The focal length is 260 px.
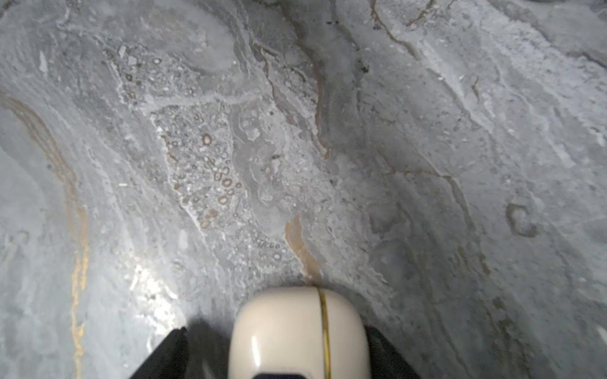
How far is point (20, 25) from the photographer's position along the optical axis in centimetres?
11.5

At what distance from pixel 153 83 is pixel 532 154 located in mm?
173

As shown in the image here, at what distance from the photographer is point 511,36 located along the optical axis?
14.0 centimetres

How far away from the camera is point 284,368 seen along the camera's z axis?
7.5cm

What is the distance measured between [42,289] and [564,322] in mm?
204

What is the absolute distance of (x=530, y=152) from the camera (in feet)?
0.41

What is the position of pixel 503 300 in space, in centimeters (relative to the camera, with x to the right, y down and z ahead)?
(7.7, 4.1, 11.0)

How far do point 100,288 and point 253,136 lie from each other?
0.09 meters

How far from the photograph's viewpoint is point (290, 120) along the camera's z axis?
4.65 inches

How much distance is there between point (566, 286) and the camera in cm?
11.4

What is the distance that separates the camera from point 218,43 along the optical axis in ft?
0.41

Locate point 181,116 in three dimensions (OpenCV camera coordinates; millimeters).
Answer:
(-56, -31, 113)

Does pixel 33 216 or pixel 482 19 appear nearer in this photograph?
pixel 33 216

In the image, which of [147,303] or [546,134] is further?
[546,134]

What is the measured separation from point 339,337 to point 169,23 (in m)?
0.15

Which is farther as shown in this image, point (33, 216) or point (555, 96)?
point (555, 96)

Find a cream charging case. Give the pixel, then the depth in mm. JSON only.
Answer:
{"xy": [299, 356], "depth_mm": 76}

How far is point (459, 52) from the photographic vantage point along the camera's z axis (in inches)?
5.33
